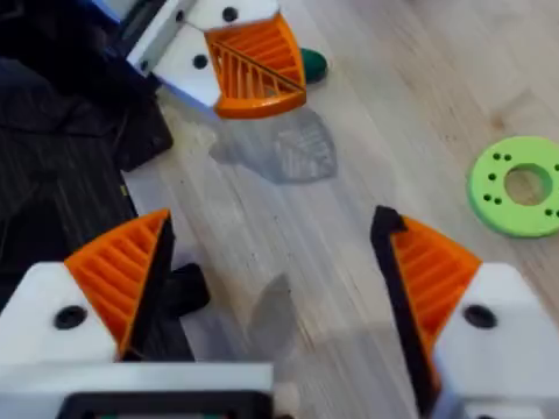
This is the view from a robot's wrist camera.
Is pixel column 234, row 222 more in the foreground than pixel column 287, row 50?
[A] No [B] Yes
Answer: [A]
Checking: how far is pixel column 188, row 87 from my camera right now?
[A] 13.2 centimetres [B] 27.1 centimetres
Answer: [B]
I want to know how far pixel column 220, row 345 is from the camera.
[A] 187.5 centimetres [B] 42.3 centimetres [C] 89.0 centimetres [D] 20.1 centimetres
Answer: [B]
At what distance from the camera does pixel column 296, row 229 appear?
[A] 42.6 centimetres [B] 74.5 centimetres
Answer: [A]
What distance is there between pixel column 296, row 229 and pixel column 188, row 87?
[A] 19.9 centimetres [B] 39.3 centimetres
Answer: [A]
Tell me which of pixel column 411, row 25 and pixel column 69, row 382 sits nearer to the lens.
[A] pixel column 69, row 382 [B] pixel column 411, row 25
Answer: [A]
